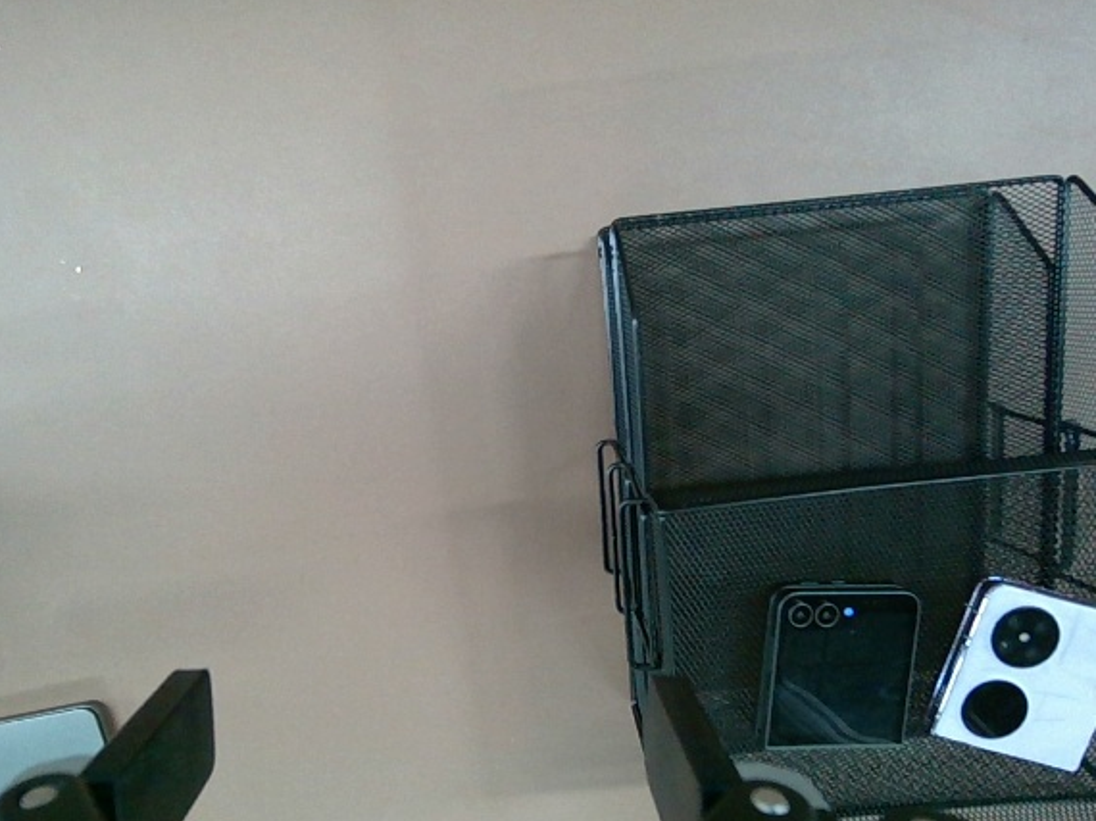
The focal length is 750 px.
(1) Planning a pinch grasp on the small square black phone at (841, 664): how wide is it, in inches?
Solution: Probably around 3.0 in.
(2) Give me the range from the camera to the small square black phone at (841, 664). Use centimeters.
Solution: It's 37.2 cm away.
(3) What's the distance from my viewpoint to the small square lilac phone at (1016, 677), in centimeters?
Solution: Somewhere near 37.1 cm.
